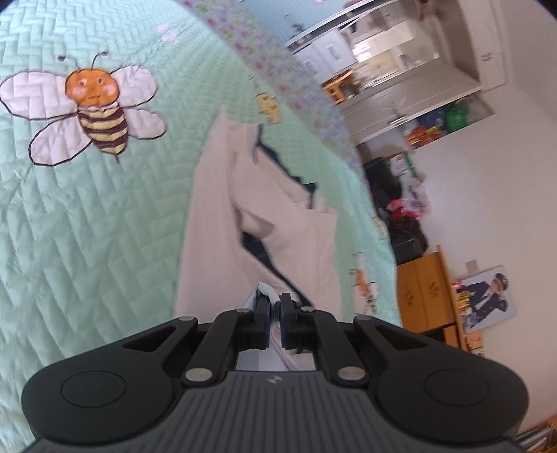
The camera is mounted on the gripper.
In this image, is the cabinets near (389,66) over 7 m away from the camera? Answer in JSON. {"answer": false}
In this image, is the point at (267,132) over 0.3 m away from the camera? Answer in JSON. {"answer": true}
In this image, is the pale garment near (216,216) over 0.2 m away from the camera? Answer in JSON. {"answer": true}
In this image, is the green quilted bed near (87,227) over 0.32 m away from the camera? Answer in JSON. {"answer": false}
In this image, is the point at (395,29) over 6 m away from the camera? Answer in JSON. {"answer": false}
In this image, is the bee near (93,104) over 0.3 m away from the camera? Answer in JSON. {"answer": false}
